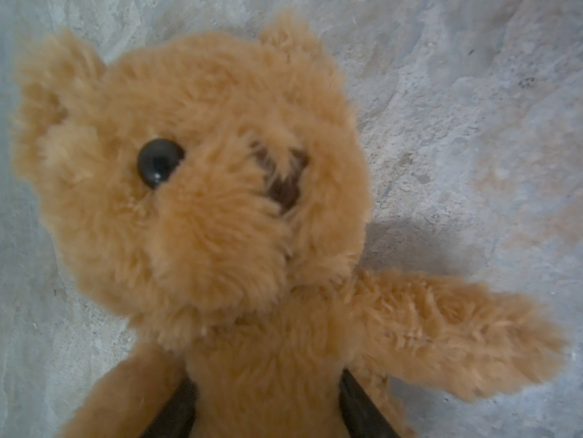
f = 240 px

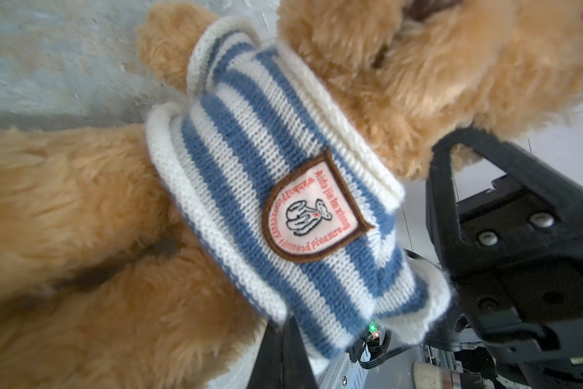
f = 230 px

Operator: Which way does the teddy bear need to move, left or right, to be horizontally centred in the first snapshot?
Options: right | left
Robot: right
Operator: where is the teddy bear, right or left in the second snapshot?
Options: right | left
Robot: left
